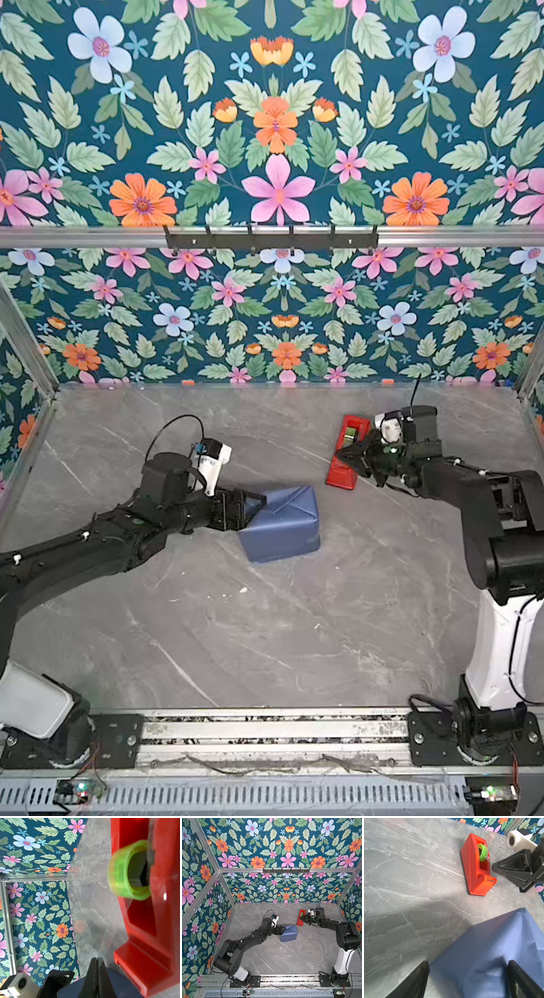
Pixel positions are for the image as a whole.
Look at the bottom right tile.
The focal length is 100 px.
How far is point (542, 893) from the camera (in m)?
0.602
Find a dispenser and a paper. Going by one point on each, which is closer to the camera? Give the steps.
Dispenser: at (475, 869), depth ≈ 26.4 cm
Paper: at (486, 950), depth ≈ 9.5 cm
Comparison: 9.5 < 26.4
Closer: paper
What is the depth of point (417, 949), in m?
0.177
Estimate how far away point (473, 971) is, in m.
0.082
